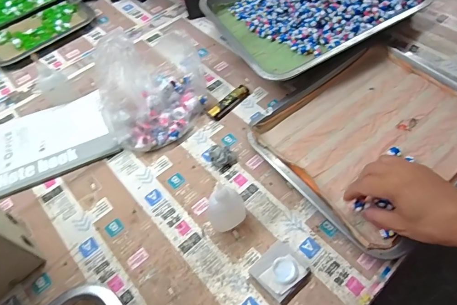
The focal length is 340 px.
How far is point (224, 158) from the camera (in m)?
0.470
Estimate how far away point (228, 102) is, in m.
0.535
